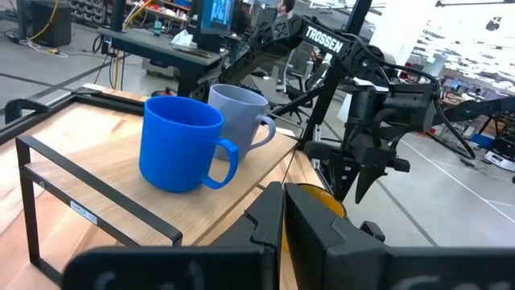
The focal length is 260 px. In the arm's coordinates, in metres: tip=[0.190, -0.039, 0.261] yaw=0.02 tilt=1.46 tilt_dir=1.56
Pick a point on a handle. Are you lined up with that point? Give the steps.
Handle: pixel (210, 182)
Spot straight below the gripper: below the picture
Gap right in the picture ≈ -0.037 m
Gap up in the picture ≈ 0.168 m
Picture right, in the arm's axes = (cos(yaw), sin(yaw)) = (cos(0.02), sin(0.02)) = (1.000, 0.020)
Picture up, in the arm's axes = (-sin(yaw), cos(yaw)) = (-0.020, 1.000)
Move = gap right × picture right + gap up × picture up = -0.037 × (1.000, 0.020) + 0.168 × (-0.020, 1.000) = (-0.040, 0.167) m
Goal = tip + move = (0.190, -0.039) + (-0.040, 0.167) = (0.150, 0.128) m
Distance to move = √((-0.040)² + 0.167²) = 0.172 m
Lined up (within 0.02 m)? 0.172 ≥ 0.02, so no
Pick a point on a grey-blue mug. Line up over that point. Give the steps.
Grey-blue mug: pixel (242, 105)
Spot straight below the gripper: below the picture
Gap right in the picture ≈ -0.022 m
Gap up in the picture ≈ 0.262 m
Picture right, in the arm's axes = (cos(yaw), sin(yaw)) = (cos(0.02), sin(0.02)) = (1.000, 0.020)
Picture up, in the arm's axes = (-sin(yaw), cos(yaw)) = (-0.020, 1.000)
Move = gap right × picture right + gap up × picture up = -0.022 × (1.000, 0.020) + 0.262 × (-0.020, 1.000) = (-0.027, 0.262) m
Goal = tip + move = (0.190, -0.039) + (-0.027, 0.262) = (0.163, 0.223) m
Distance to move = √((-0.027)² + 0.262²) = 0.263 m
Lined up already (within 0.02 m)? 0.263 ≥ 0.02, so no
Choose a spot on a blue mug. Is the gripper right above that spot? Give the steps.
Blue mug: pixel (165, 165)
Spot straight below the gripper: below the picture
Gap right in the picture ≈ -0.087 m
Gap up in the picture ≈ 0.155 m
Picture right, in the arm's axes = (cos(yaw), sin(yaw)) = (cos(0.02), sin(0.02)) = (1.000, 0.020)
Picture up, in the arm's axes = (-sin(yaw), cos(yaw)) = (-0.020, 1.000)
Move = gap right × picture right + gap up × picture up = -0.087 × (1.000, 0.020) + 0.155 × (-0.020, 1.000) = (-0.090, 0.153) m
Goal = tip + move = (0.190, -0.039) + (-0.090, 0.153) = (0.100, 0.114) m
Distance to move = √((-0.090)² + 0.153²) = 0.178 m
Lined up (within 0.02 m)? 0.178 ≥ 0.02, so no
